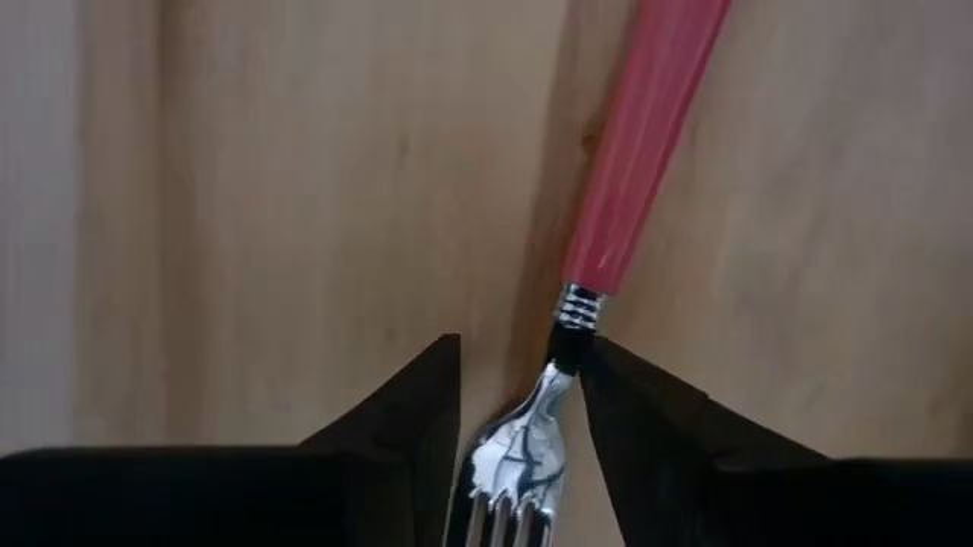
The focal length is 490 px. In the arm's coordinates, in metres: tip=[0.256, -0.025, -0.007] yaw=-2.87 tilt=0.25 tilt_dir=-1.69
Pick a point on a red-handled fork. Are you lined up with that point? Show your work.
Red-handled fork: pixel (511, 471)
Going straight down, the gripper lands at: (530, 357)
Offset right in the image ≈ -0.004 m
Offset up in the image ≈ -0.026 m
Image right, in the arm's axes = (cos(yaw), sin(yaw)) = (cos(-2.87), sin(-2.87)) = (-0.963, -0.268)
Image up, in the arm's axes = (-sin(yaw), cos(yaw)) = (0.268, -0.963)
Move = offset right * image right + offset up * image up = -0.004 * (-0.963, -0.268) + (-0.026) * (0.268, -0.963) = (-0.003, 0.026) m
Target = tip + move = (0.256, -0.025) + (-0.003, 0.026) = (0.253, 0.001) m
Length of the move = sqrt((-0.003)^2 + 0.026^2) = 0.026 m
Lined up (within 0.02 m)? 0.026 >= 0.02, so no
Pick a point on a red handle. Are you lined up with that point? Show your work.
Red handle: pixel (677, 25)
Going straight down, the gripper lands at: (530, 357)
Offset right in the image ≈ 0.027 m
Offset up in the image ≈ 0.071 m
Image right, in the arm's axes = (cos(yaw), sin(yaw)) = (cos(-2.87), sin(-2.87)) = (-0.963, -0.268)
Image up, in the arm's axes = (-sin(yaw), cos(yaw)) = (0.268, -0.963)
Move = offset right * image right + offset up * image up = 0.027 * (-0.963, -0.268) + 0.071 * (0.268, -0.963) = (-0.007, -0.076) m
Target = tip + move = (0.256, -0.025) + (-0.007, -0.076) = (0.249, -0.101) m
Length of the move = sqrt((-0.007)^2 + (-0.076)^2) = 0.076 m
Lined up (within 0.02 m)? 0.076 >= 0.02, so no
